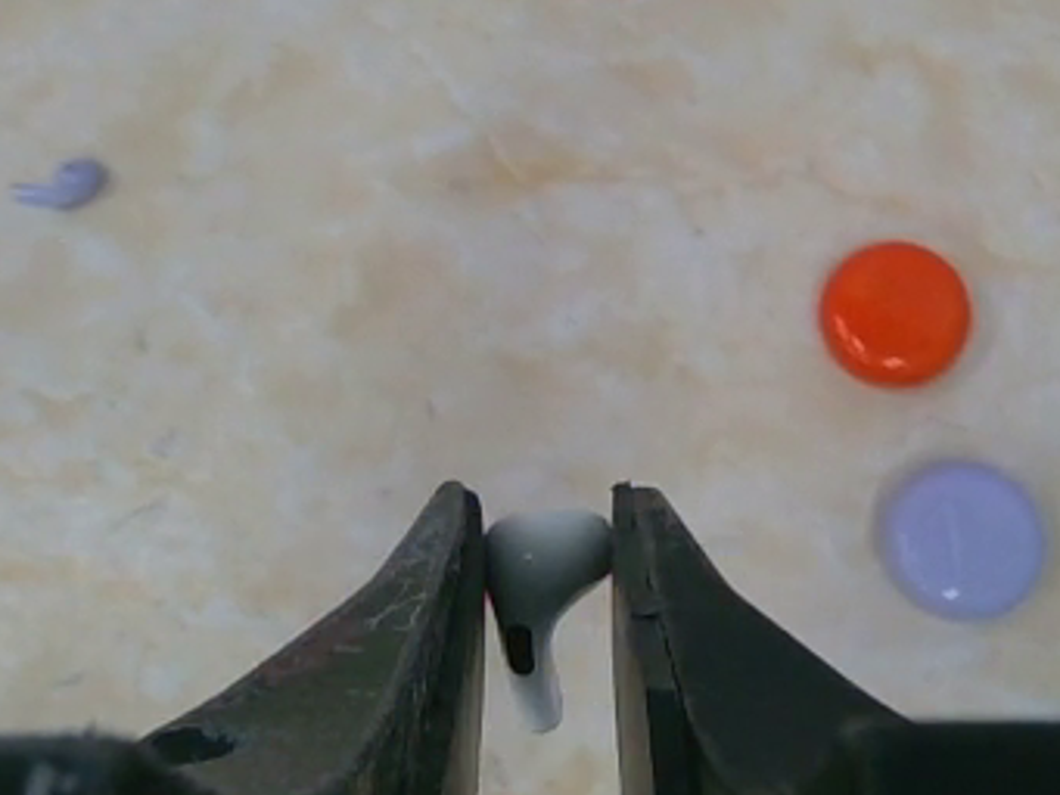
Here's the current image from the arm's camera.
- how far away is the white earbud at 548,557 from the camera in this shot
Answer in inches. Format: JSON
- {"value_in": 5.7}
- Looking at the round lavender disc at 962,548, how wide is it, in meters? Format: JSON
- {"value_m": 0.050}
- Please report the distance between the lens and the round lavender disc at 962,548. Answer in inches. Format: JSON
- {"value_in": 14.6}
